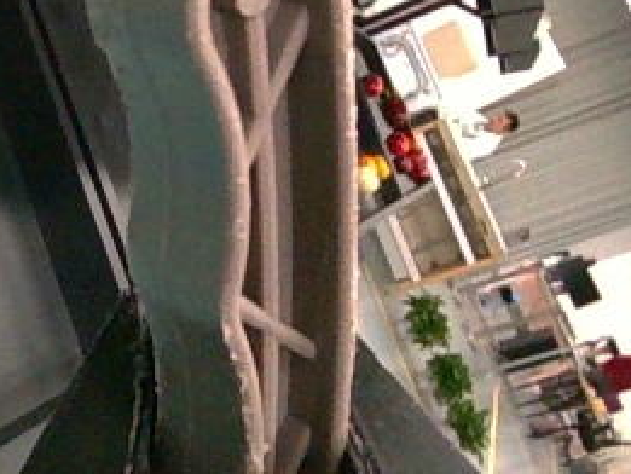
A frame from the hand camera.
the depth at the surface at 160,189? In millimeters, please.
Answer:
68 mm.
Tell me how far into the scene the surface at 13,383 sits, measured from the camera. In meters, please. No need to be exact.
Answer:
0.85 m.
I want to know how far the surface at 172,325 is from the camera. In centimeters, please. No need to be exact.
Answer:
7 cm.
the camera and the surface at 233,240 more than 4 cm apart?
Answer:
Yes.
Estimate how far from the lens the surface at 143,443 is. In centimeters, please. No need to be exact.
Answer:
7 cm.
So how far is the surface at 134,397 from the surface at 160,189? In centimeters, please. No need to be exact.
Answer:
2 cm.
